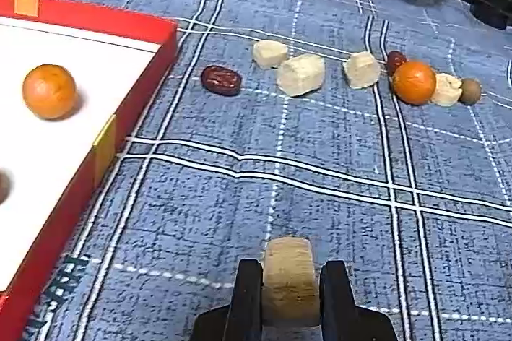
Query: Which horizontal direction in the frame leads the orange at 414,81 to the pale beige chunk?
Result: left
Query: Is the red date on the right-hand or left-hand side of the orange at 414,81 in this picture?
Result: left
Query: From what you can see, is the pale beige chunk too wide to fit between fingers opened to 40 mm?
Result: No
